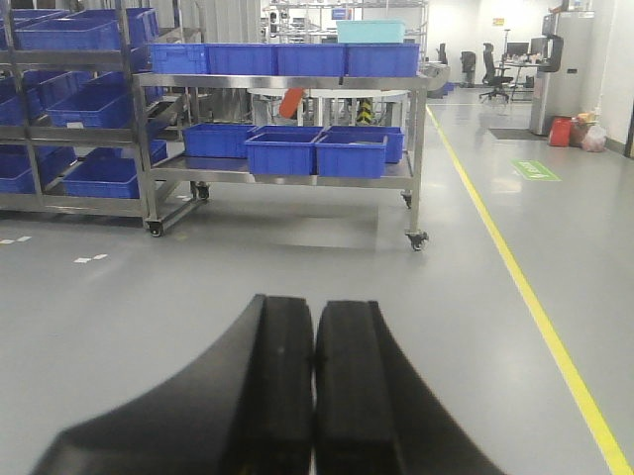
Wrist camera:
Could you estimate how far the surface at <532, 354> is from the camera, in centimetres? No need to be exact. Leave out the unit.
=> 169
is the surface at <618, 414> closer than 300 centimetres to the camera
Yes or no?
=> Yes
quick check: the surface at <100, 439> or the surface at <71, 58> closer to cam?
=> surface at <100, 439>
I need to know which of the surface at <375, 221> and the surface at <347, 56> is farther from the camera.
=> surface at <375, 221>
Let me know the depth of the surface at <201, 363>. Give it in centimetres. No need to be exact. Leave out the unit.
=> 8
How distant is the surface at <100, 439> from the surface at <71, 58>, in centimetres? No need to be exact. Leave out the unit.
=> 278
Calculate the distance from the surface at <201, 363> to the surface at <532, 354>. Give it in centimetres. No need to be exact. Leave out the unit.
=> 184
